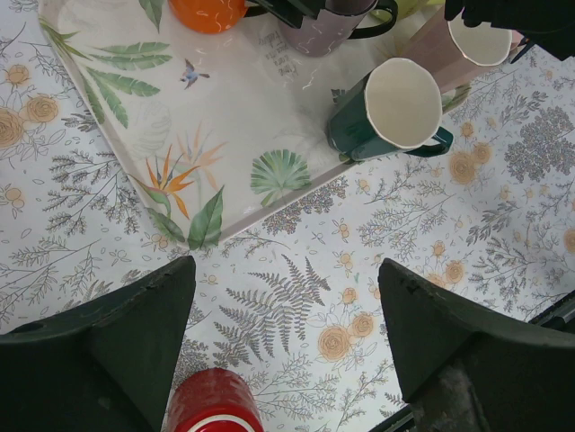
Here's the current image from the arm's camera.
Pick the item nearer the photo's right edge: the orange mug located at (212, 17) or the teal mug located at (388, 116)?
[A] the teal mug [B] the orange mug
A

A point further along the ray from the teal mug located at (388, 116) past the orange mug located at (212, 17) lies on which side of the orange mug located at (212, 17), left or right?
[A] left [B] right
A

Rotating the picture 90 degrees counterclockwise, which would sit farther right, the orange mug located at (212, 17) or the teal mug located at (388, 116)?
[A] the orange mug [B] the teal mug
B

